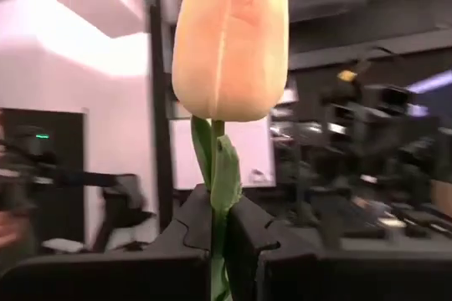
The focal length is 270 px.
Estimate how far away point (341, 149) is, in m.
0.366
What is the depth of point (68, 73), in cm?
277.2
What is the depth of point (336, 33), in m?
3.241
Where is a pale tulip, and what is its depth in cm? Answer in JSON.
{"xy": [232, 36], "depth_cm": 8.3}
